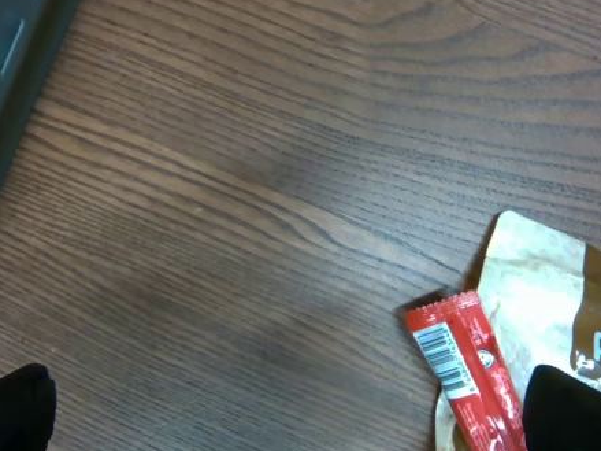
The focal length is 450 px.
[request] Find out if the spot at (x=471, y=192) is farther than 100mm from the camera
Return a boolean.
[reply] true
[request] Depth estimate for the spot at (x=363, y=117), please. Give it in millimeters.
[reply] Looks like 232mm.
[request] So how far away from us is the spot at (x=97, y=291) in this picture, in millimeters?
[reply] I'd say 224mm.
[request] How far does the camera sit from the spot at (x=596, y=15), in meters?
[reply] 0.236m from the camera.
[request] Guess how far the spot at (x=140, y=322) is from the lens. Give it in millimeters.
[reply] Its depth is about 223mm.
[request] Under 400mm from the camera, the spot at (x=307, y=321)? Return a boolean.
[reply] true
